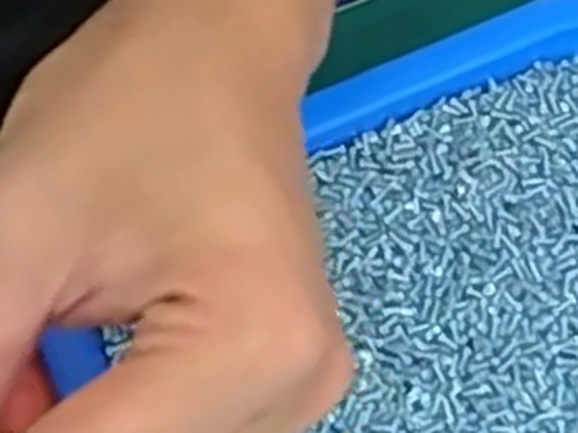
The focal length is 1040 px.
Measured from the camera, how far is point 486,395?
265mm

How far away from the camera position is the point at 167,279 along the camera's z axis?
0.17m

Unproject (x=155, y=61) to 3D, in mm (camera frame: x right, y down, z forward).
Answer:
(-22, -26, 182)

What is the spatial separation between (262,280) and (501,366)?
12.1cm

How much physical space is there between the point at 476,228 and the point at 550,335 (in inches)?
1.33

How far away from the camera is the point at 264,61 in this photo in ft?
0.65

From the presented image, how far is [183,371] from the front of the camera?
154 mm

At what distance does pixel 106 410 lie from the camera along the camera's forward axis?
0.498 ft

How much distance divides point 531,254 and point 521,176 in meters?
0.02

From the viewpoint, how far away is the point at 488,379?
266 millimetres

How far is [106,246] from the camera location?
6.72 inches

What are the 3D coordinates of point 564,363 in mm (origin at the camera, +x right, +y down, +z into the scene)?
(71, 38, 263)

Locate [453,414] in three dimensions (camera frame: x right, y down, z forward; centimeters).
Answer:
(4.2, 5.1, 26.6)

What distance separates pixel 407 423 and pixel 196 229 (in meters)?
0.12

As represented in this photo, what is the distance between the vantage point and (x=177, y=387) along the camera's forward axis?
0.15 metres

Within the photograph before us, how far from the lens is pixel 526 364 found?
26.5 cm

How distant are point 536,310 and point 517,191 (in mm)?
32
